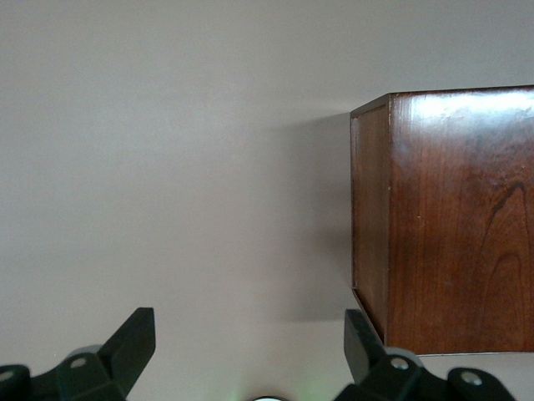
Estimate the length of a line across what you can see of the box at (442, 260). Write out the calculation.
Physical span ~ 33.7 cm
Opposite edges: (442, 91), (442, 352)
Span in pixels = 352 - 91 = 261 px
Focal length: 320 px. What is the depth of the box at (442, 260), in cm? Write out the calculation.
Depth = focal length * physical span / span in pixels = 320 * 33.7 / 261 = 41.3 cm
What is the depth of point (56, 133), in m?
0.604
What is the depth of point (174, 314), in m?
0.659
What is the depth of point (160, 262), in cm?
64.2
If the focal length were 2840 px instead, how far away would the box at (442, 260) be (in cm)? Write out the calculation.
Depth = focal length * physical span / span in pixels = 2840 * 33.7 / 261 = 366.7 cm
